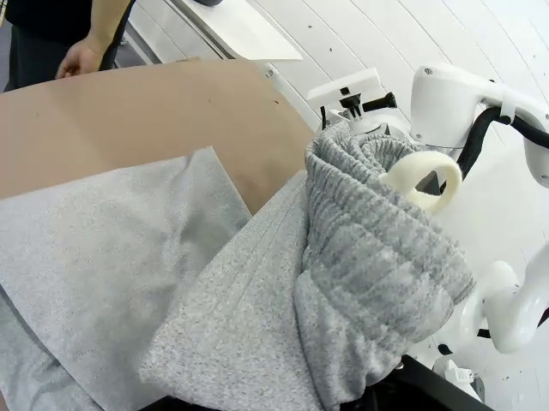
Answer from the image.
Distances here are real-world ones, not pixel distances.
Q: How far is the point at 388,49 from the point at 131,189?
A: The straight-line distance between the point at 388,49 and the point at 131,189 is 1.545 m.
Q: Need the closer of the point at 388,49 and the point at 72,175 to the camera.
A: Of the two, the point at 388,49 and the point at 72,175, the one nearest the camera is the point at 72,175.
Q: The point at 118,350 nearer to the lens than the point at 119,248? Answer yes or no.
A: Yes
Q: Give the depth of the point at 131,189 relative to the camera.
A: The photo places the point at 131,189 at a depth of 0.299 m.
Q: For this image, determine the depth of the point at 107,253.
A: The photo places the point at 107,253 at a depth of 0.247 m.
Q: depth from camera for the point at 151,200
A: The camera sees the point at 151,200 at a depth of 0.309 m.
Q: Next, the distance between the point at 119,248 and the point at 151,200.
A: Measured in 3D, the distance from the point at 119,248 to the point at 151,200 is 0.070 m.
